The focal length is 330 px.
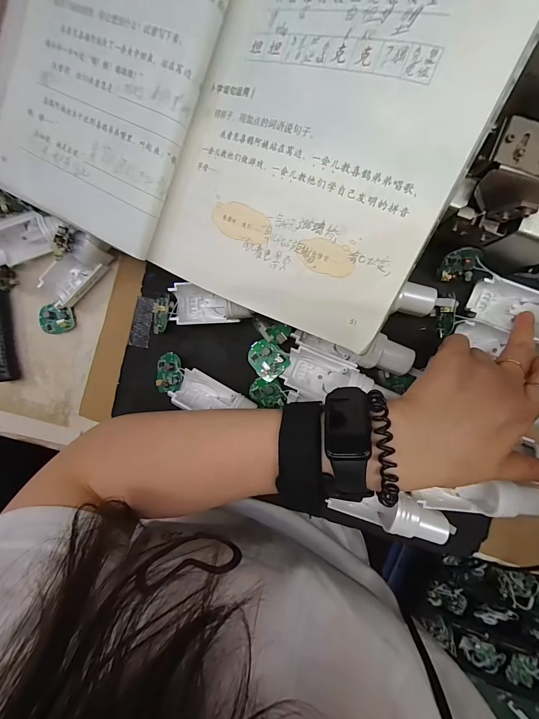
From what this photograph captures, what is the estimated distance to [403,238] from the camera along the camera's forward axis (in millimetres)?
176

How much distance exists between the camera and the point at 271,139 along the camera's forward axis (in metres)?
0.187

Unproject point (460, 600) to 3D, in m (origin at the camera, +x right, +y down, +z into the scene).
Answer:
(0.353, 0.445, 0.607)

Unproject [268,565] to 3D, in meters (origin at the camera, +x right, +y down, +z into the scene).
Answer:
(-0.001, 0.138, 0.219)

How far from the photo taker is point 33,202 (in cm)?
25.0

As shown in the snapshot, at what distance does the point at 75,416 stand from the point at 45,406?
0.033m

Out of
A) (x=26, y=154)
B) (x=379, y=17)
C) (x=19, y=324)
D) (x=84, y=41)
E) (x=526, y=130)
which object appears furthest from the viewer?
(x=19, y=324)

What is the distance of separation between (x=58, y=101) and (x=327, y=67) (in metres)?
0.187

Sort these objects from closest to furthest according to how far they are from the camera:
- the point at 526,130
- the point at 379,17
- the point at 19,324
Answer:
the point at 379,17
the point at 526,130
the point at 19,324

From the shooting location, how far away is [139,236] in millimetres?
220

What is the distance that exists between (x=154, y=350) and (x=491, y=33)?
0.285 m

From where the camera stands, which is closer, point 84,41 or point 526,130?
point 526,130

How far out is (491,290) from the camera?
269mm

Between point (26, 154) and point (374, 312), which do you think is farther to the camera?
point (26, 154)

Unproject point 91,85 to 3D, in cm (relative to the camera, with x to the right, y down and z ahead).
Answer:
(-11.7, -18.1, 21.7)

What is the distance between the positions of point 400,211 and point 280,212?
0.215 feet

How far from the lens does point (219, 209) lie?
208 millimetres

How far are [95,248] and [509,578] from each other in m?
0.825

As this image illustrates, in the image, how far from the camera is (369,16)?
159mm

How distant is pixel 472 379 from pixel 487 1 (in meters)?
0.176

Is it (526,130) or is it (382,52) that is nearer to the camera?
(382,52)

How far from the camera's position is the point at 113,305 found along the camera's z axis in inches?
12.07

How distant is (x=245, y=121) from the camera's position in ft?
0.642
